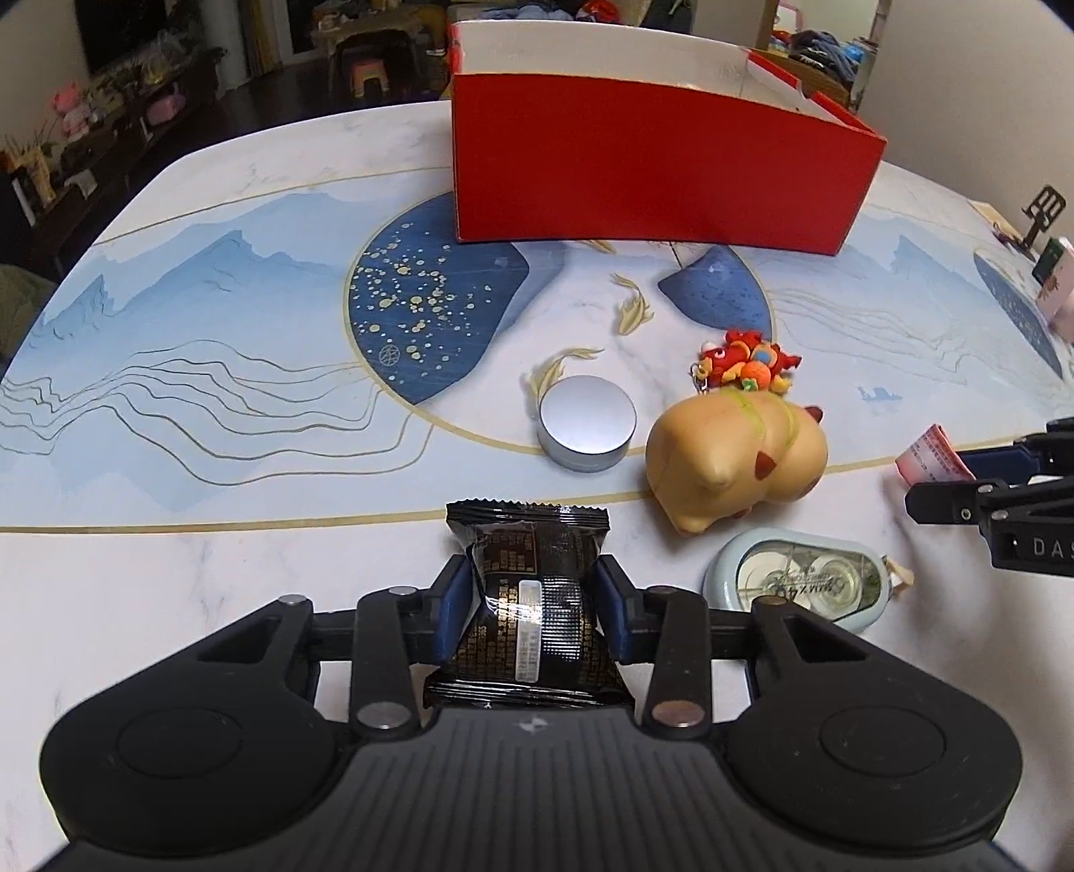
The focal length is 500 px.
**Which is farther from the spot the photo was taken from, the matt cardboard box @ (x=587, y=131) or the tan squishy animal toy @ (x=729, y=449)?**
matt cardboard box

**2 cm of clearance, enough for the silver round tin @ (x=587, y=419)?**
no

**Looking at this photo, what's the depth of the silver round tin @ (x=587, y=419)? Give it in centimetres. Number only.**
20.1

